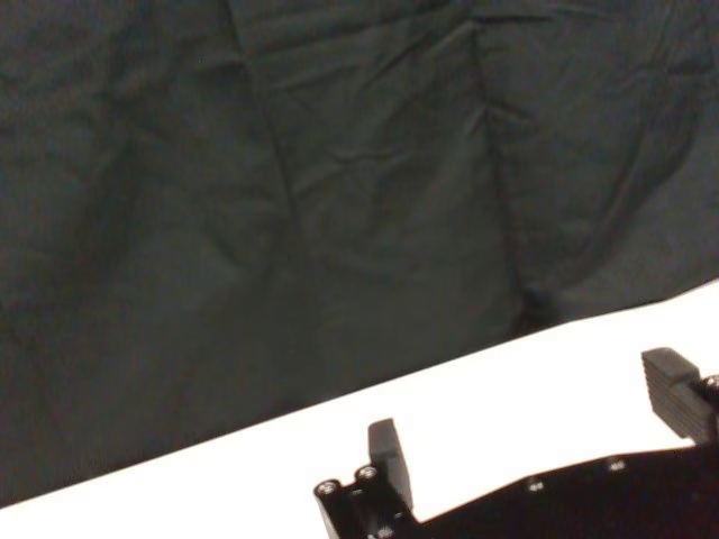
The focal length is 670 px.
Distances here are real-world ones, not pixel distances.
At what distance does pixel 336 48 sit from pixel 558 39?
0.17 meters

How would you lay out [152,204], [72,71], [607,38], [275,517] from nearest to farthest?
[275,517], [72,71], [152,204], [607,38]

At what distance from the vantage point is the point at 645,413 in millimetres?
398

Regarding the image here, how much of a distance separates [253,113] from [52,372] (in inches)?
8.92

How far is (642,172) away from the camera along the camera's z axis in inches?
20.99

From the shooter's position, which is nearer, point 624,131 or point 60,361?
point 60,361

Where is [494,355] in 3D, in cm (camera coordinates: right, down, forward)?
(10.2, 5.9, 54.0)

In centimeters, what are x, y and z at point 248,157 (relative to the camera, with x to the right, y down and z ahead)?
(-8.1, -8.5, 46.1)

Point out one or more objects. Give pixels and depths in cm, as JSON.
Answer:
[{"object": "dark curtain", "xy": [337, 179], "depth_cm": 48.3}]

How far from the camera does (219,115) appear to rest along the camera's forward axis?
0.45 metres

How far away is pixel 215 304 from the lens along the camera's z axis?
1.604 feet

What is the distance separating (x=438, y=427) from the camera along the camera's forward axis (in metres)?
0.45

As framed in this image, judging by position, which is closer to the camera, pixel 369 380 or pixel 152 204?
pixel 152 204

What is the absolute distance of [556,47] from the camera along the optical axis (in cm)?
50.3

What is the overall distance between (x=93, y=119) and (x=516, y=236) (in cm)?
32.7

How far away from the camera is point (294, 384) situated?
1.723ft

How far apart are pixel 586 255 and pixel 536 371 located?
0.12m

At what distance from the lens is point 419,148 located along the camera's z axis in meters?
0.50
